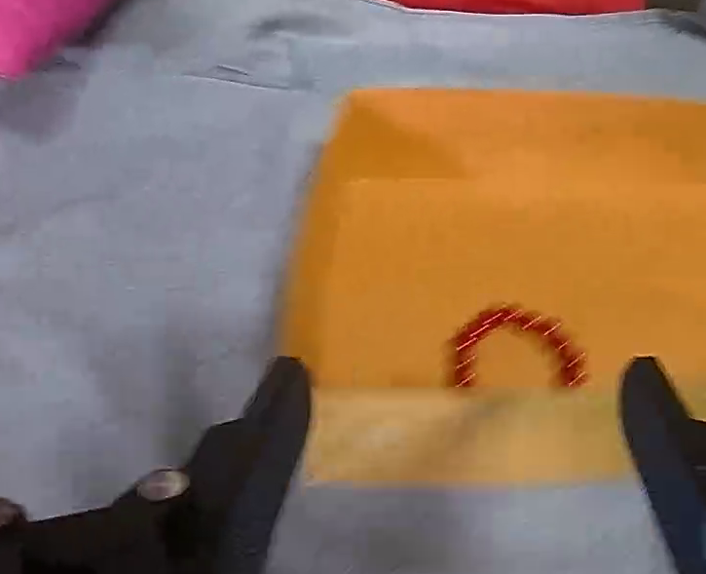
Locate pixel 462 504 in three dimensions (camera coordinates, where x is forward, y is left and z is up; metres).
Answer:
(0.215, -0.039, -0.084)

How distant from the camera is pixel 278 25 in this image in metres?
0.478

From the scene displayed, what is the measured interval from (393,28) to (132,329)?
37.5cm

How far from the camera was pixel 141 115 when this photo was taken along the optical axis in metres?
0.422

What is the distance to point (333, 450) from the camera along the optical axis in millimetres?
203

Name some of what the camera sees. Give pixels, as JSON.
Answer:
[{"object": "red bracelet", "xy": [515, 340]}]

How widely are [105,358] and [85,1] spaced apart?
0.269m

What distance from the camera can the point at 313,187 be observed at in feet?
0.839

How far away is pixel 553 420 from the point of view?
180 millimetres

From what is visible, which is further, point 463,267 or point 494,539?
point 463,267

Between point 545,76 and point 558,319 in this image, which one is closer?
point 558,319

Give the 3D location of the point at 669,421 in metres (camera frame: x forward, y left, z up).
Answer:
(0.086, -0.050, -0.024)

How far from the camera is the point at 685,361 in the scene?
241 mm

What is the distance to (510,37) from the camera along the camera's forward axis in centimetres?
50.7

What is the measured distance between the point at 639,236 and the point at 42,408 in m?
0.327

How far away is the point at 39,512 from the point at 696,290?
33.2 cm

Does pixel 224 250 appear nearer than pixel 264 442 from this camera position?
No

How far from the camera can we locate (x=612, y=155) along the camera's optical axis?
0.324 meters
